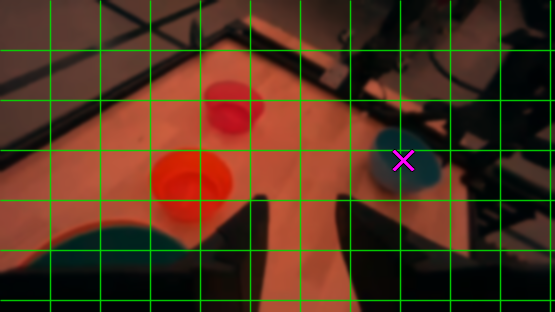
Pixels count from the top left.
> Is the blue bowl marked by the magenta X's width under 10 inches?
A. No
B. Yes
B. Yes
